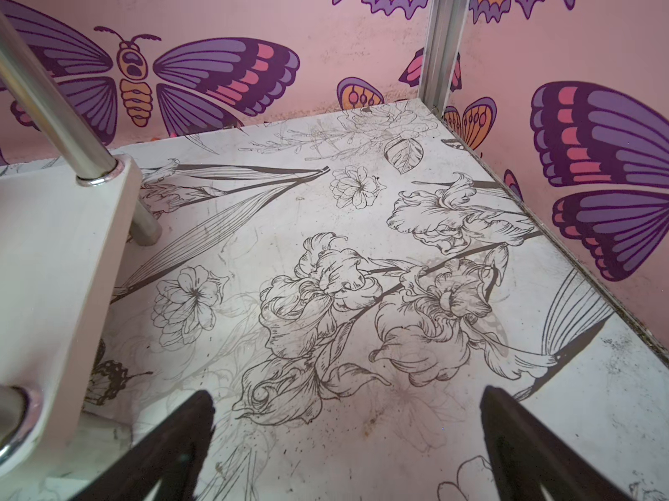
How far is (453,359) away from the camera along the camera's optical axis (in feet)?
0.590

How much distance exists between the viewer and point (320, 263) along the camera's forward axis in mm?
232

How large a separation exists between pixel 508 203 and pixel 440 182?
0.067m

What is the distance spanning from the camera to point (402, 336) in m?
0.192

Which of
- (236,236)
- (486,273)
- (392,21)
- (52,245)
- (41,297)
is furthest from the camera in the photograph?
(392,21)

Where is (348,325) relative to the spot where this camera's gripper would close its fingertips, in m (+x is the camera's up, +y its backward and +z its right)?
(0.000, -0.103, 0.005)

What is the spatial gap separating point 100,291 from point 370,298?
161mm

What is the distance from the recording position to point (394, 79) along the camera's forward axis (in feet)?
1.332

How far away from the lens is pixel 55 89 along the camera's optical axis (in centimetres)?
17.5

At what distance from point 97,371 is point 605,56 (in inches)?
16.63

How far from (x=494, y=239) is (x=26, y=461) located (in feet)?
0.967

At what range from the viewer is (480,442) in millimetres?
152

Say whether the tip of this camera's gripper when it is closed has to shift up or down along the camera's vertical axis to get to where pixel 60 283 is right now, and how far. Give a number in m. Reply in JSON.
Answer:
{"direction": "up", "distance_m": 0.033}

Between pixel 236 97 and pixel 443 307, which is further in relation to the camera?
pixel 236 97

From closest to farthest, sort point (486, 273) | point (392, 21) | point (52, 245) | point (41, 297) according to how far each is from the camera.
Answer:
point (41, 297), point (52, 245), point (486, 273), point (392, 21)

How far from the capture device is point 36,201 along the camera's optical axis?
19.9cm

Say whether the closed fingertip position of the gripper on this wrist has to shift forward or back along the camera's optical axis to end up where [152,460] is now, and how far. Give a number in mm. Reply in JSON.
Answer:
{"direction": "back", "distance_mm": 25}

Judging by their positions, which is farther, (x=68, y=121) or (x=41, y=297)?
(x=68, y=121)

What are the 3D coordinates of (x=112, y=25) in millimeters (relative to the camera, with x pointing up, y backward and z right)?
(230, -315, -241)

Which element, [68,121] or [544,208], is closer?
[68,121]

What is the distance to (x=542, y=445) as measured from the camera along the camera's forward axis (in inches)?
2.63

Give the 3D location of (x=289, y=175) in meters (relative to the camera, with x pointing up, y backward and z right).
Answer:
(0.076, -0.305, -0.047)

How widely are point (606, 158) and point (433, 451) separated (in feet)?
0.828

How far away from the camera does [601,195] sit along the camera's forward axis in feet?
0.754

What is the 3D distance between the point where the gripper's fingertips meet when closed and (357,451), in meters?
0.079

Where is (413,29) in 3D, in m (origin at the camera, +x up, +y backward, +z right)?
(0.279, -0.370, 0.108)

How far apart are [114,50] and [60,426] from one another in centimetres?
37.7
